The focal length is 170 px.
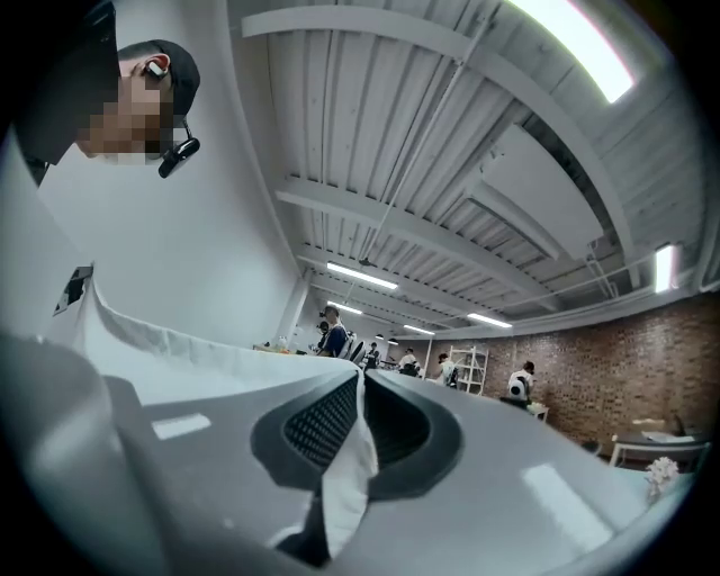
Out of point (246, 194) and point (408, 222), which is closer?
point (246, 194)

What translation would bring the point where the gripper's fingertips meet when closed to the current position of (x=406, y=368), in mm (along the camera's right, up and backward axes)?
(1117, -1909, -3699)

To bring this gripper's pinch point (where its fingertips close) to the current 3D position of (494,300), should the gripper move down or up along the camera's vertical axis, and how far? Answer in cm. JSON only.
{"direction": "down", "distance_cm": 26.8}

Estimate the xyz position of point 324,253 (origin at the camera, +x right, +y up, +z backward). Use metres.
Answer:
(-0.796, 0.745, -3.612)

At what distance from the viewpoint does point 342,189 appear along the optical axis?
1.929m

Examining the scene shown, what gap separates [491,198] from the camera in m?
1.134

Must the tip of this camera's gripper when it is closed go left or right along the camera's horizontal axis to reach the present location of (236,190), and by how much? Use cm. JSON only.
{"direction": "left", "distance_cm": 122.9}

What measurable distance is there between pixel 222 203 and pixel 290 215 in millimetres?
1347

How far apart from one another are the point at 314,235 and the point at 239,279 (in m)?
1.669

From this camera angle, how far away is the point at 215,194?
1088 millimetres

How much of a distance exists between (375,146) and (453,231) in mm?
1459

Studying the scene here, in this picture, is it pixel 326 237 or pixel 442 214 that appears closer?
pixel 442 214

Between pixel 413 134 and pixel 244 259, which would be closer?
pixel 413 134

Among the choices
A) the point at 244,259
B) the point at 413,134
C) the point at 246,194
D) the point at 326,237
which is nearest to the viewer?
the point at 413,134

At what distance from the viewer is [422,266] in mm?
3142

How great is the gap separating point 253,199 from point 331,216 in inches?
45.96

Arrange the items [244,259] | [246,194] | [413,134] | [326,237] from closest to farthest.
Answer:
[413,134] → [246,194] → [244,259] → [326,237]

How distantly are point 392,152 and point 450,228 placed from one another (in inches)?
49.25

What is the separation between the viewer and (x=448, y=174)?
4.555ft

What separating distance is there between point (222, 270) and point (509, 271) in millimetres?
3856

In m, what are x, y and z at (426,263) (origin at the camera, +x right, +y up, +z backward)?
(1.236, 0.448, -3.032)

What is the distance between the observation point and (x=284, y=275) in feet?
11.235

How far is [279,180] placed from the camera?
69.96 inches

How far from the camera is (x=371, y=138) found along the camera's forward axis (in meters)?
1.269

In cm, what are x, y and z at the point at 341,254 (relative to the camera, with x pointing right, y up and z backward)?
(-42.4, 71.7, -362.4)

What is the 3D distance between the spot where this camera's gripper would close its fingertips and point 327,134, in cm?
197.0

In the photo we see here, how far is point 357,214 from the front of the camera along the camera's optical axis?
6.146 feet
